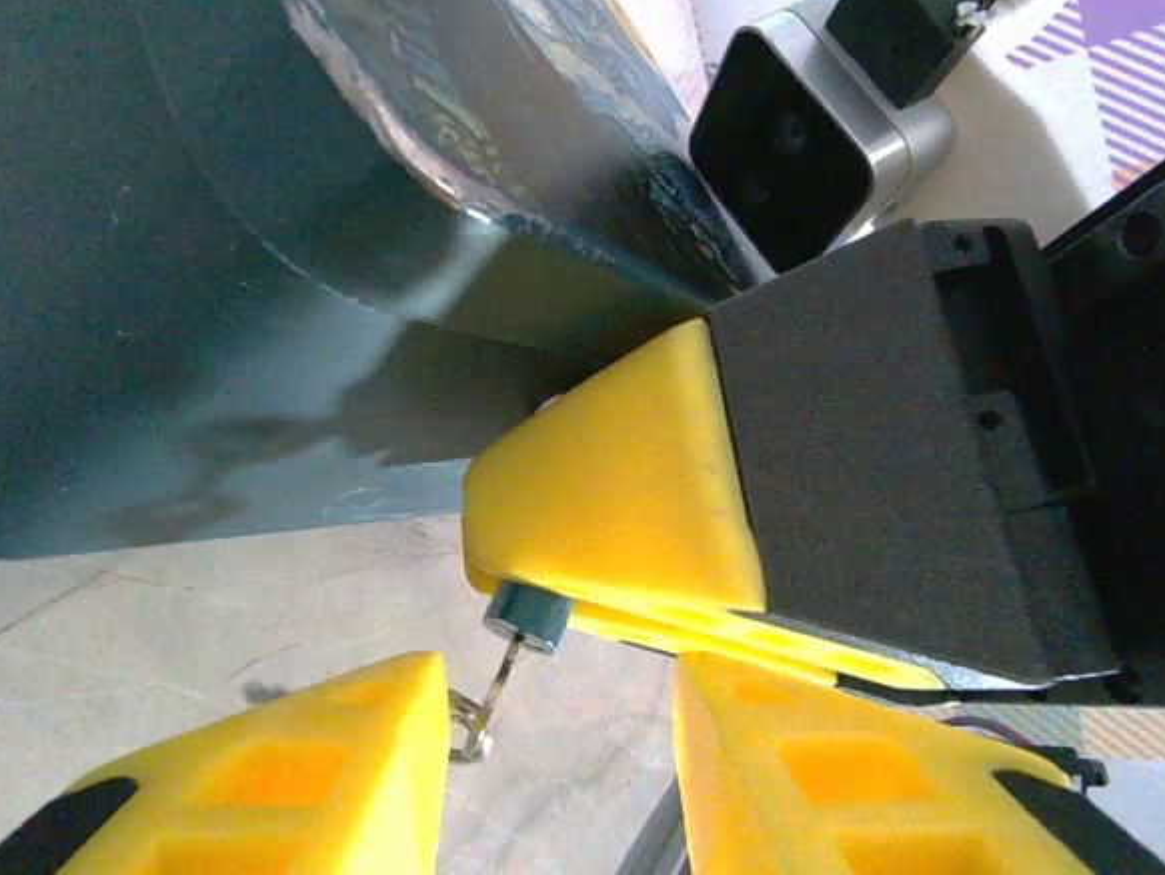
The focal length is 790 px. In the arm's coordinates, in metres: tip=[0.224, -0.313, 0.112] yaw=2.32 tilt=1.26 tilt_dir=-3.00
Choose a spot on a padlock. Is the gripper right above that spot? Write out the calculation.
Padlock: pixel (529, 615)
Where the gripper would land: (82, 716)
Offset right in the picture ≈ 0.002 m
Offset up in the picture ≈ 0.011 m
Picture right, in the arm's axes = (cos(yaw), sin(yaw)) = (cos(2.32), sin(2.32)) = (-0.681, 0.732)
Picture up, in the arm's axes = (-sin(yaw), cos(yaw)) = (-0.732, -0.681)
Move = offset right * picture right + offset up * picture up = 0.002 * (-0.681, 0.732) + 0.011 * (-0.732, -0.681) = (-0.009, -0.006) m
New position = tip + move = (0.224, -0.313) + (-0.009, -0.006) = (0.215, -0.319) m
Length of the move = sqrt((-0.009)^2 + (-0.006)^2) = 0.011 m
Lined up (within 0.02 m)? 0.011 < 0.02, so yes
